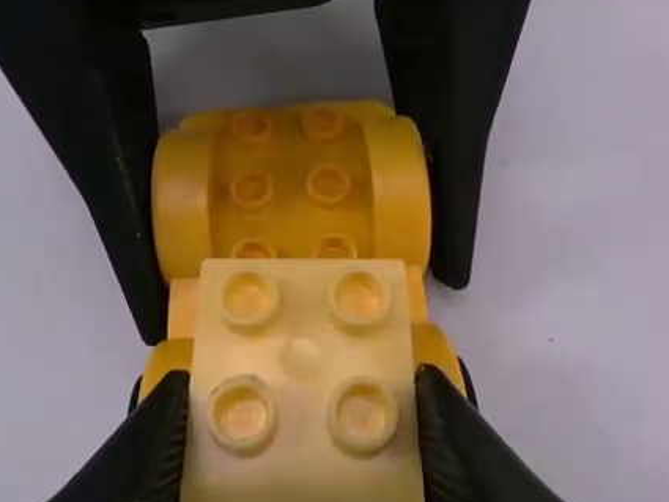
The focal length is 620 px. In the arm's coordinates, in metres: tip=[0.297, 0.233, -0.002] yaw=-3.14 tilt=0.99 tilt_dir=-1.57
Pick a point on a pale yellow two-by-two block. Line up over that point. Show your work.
Pale yellow two-by-two block: at (299, 335)
Going straight down, the gripper lands at: (302, 403)
Gap right in the image ≈ 0.000 m
Gap up in the image ≈ 0.008 m
Image right, in the arm's axes = (cos(yaw), sin(yaw)) = (cos(-3.14), sin(-3.14)) = (-1.000, -0.002)
Image up, in the arm's axes = (-sin(yaw), cos(yaw)) = (0.002, -1.000)
Move = gap right × image right + gap up × image up = 0.000 × (-1.000, -0.002) + 0.008 × (0.002, -1.000) = (0.000, -0.008) m
Goal = tip + move = (0.297, 0.233) + (0.000, -0.008) = (0.297, 0.225) m
Distance to move = √(0.000² + (-0.008)²) = 0.008 m
Lined up already (within 0.02 m)? 0.008 < 0.02, so yes
